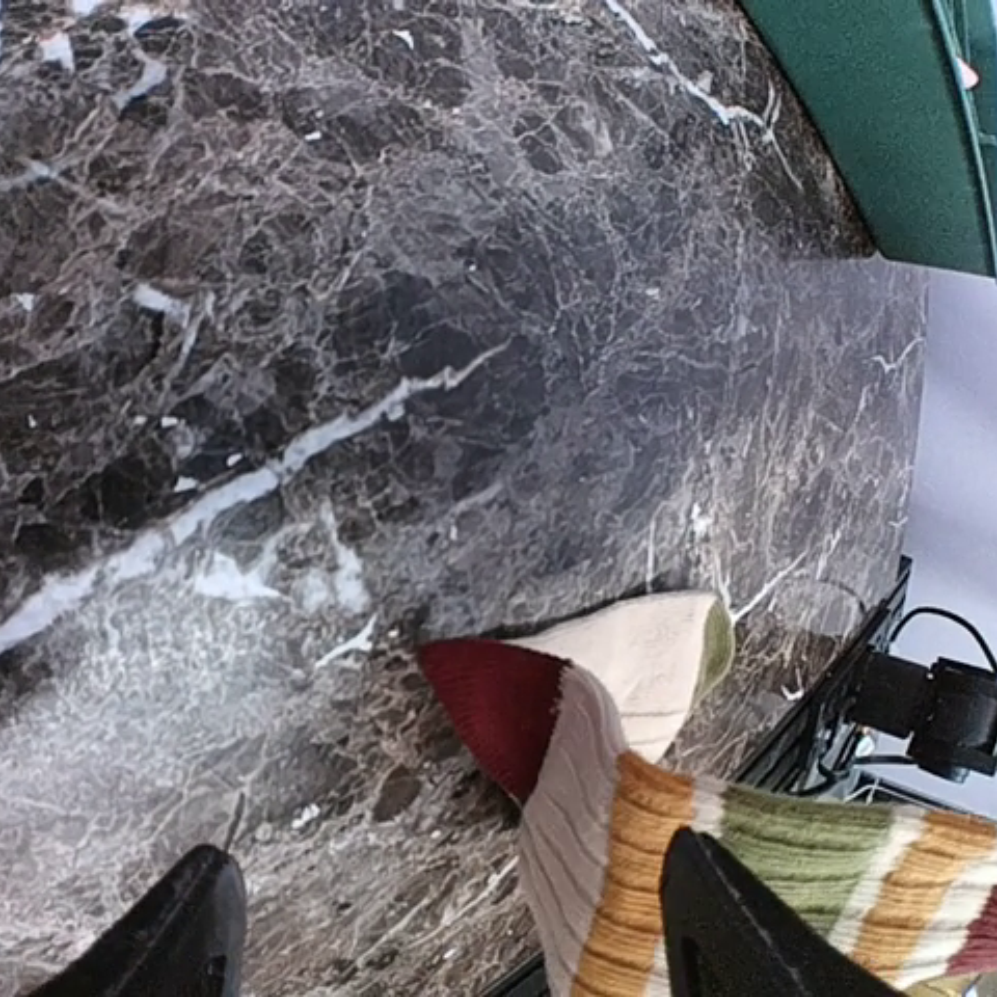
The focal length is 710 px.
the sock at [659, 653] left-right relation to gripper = right
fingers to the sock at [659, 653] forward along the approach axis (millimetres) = 139
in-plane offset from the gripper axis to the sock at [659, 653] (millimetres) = right 77, down 64
